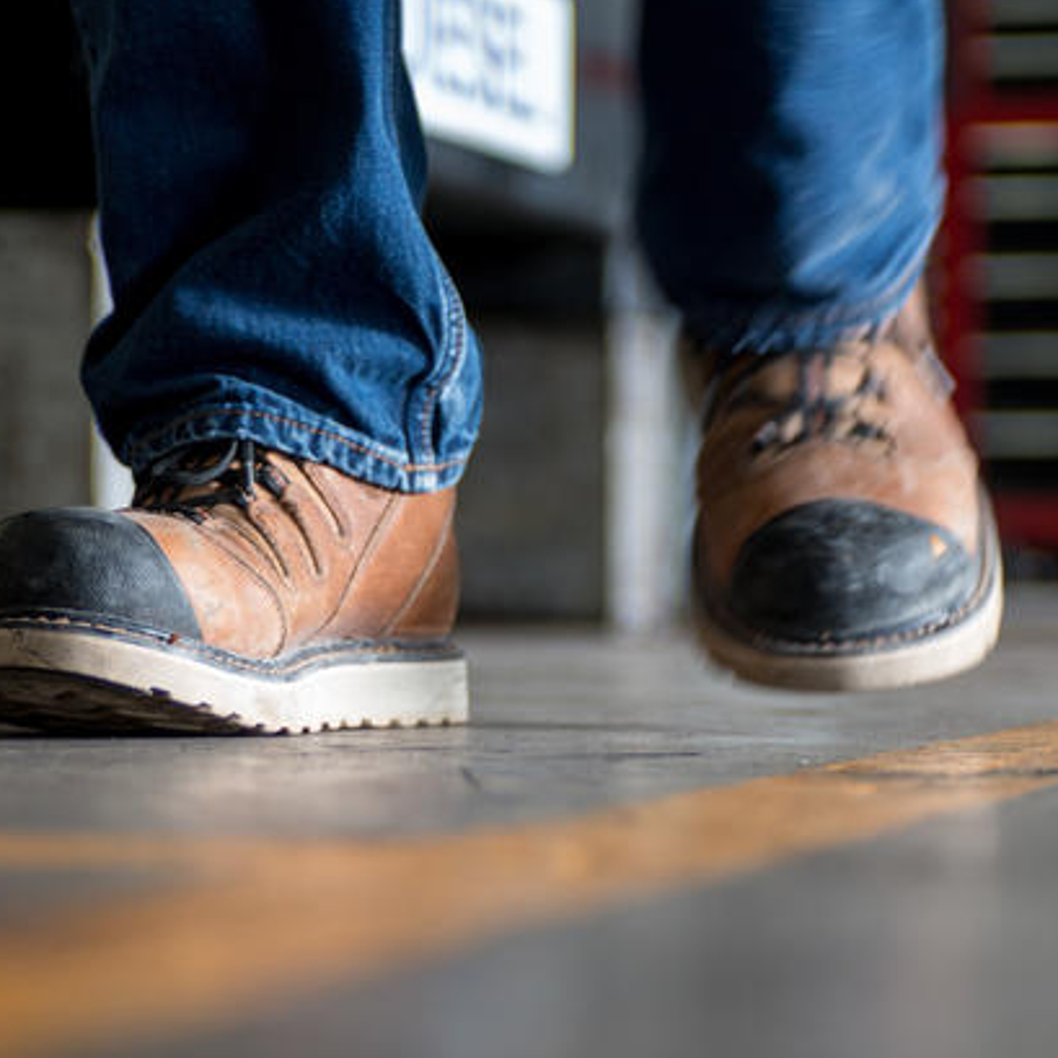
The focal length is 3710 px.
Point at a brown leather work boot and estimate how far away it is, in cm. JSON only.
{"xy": [215, 604], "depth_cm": 179.1}
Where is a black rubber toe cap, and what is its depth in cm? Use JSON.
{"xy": [73, 572], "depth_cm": 174.7}
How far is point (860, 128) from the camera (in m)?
2.116
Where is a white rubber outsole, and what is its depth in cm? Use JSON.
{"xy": [184, 684], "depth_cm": 176.2}
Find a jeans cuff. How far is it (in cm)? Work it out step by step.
Position in the image: (293, 443)
Edge pixels: (140, 428), (461, 469)
Size in pixels = √((461 − 140)² + (469 − 428)²) = 324 px
Physical size ≈ 16.4 cm
Distance from the camera = focal length × physical size ÷ size in pixels = 3710 × 16.4 ÷ 324 = 187.8 cm
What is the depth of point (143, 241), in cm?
193.2
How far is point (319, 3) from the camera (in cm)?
192.0
